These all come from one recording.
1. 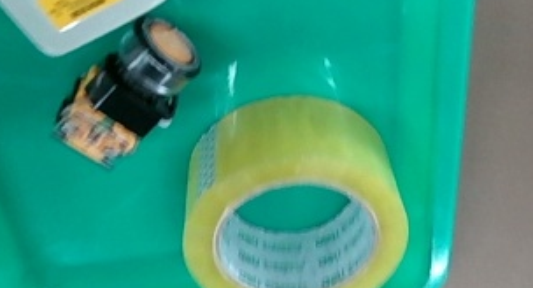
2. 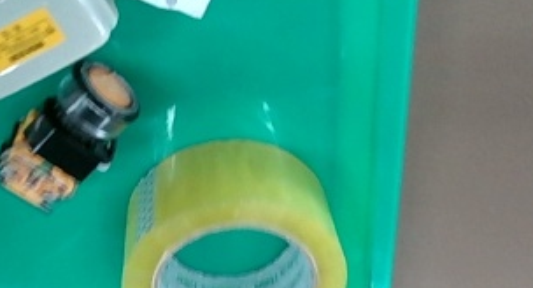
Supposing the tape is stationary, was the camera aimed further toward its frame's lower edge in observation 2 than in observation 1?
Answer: no
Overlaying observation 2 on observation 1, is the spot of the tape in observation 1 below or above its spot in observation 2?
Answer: above
